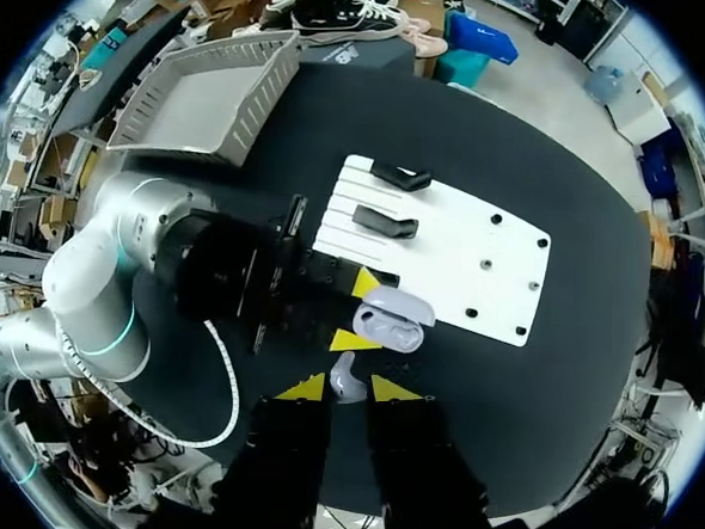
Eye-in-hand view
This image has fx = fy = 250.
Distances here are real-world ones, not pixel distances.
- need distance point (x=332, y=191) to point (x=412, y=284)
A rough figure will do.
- 0.15m.
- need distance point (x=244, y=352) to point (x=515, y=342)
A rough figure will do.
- 0.36m.
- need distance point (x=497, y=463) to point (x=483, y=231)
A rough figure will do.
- 0.36m.
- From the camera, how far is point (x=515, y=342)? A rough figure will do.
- 0.26m.
